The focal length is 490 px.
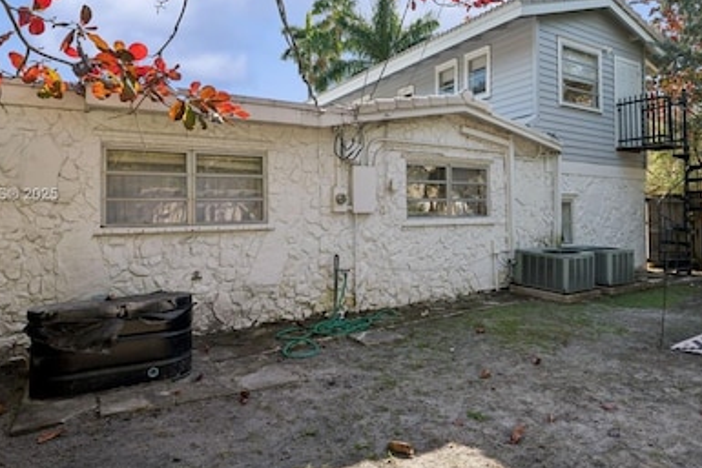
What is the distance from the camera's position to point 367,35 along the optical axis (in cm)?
1939

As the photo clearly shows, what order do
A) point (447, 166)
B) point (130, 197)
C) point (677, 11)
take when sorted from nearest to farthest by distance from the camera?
point (130, 197) < point (447, 166) < point (677, 11)

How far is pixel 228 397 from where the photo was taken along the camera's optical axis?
433 cm

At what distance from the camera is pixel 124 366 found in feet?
15.0

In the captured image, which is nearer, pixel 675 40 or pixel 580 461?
pixel 580 461

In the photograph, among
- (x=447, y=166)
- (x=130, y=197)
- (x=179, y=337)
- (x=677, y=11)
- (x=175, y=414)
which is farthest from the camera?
(x=677, y=11)

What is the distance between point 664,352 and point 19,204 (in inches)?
268

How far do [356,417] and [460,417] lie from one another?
0.77 meters

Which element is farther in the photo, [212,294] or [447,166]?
[447,166]

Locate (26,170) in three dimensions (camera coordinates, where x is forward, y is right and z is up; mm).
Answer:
(5317, -3192, 668)

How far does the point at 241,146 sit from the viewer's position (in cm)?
634

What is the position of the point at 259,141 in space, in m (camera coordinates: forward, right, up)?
(6.44, -1.13, 1.22)

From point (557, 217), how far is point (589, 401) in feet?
19.5

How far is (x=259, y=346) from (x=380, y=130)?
3487mm

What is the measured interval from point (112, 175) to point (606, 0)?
32.3 feet

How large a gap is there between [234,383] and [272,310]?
2.08 m

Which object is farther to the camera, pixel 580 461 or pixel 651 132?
pixel 651 132

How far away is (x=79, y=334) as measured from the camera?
174 inches

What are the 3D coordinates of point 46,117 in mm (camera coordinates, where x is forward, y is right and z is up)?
(5363, -3060, 1219)

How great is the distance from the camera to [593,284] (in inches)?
323

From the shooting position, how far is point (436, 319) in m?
6.80

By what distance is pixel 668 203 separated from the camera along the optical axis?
1122 cm

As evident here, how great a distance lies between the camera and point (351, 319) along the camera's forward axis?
6846mm
